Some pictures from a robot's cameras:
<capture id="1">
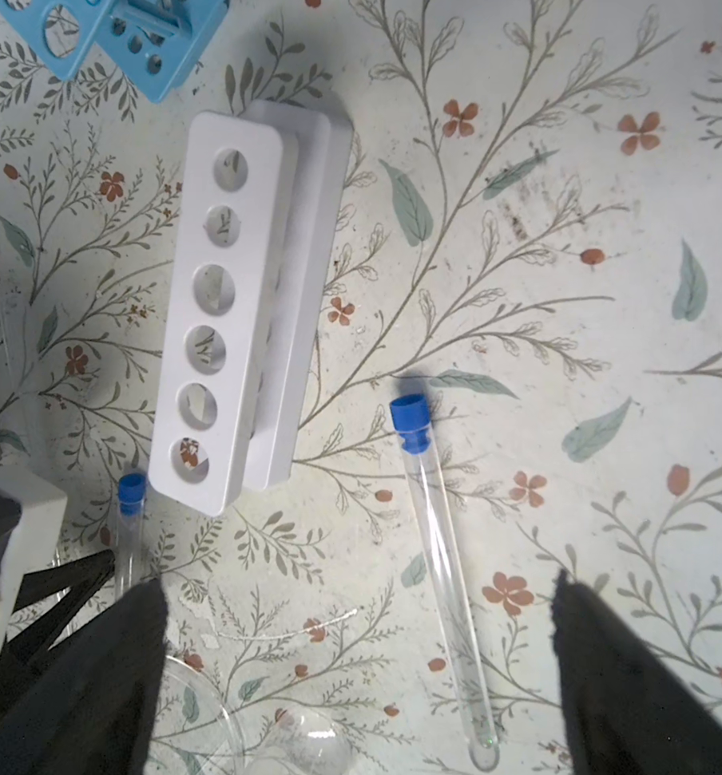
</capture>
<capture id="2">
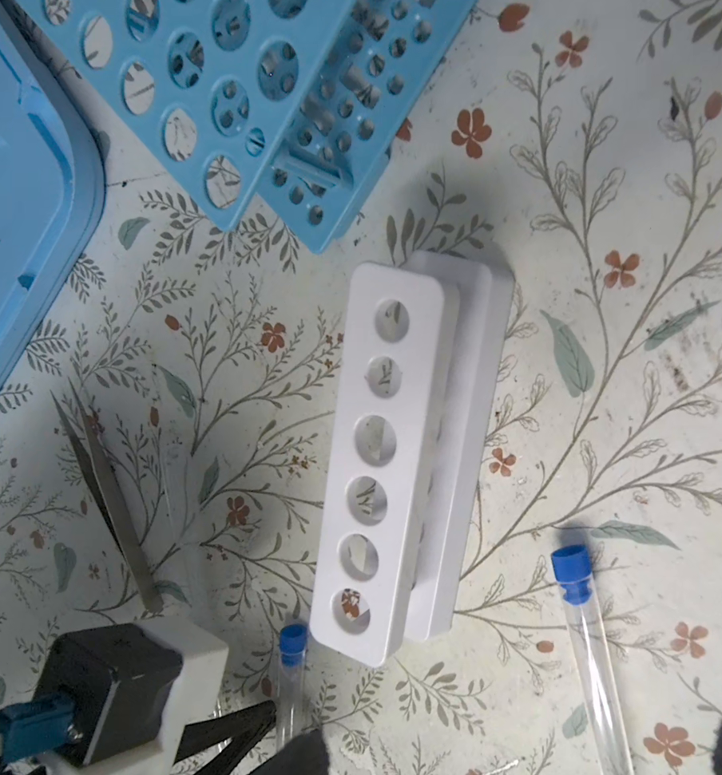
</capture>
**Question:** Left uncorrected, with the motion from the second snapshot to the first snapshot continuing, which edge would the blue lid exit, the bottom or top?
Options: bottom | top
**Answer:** top

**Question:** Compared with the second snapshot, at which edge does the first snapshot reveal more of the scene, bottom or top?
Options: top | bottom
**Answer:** bottom

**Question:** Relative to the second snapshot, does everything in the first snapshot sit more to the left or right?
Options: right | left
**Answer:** left

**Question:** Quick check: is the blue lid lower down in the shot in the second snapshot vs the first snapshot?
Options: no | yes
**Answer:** yes

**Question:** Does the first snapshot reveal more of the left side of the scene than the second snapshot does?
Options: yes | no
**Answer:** no

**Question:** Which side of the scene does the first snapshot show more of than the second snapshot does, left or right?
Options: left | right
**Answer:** right

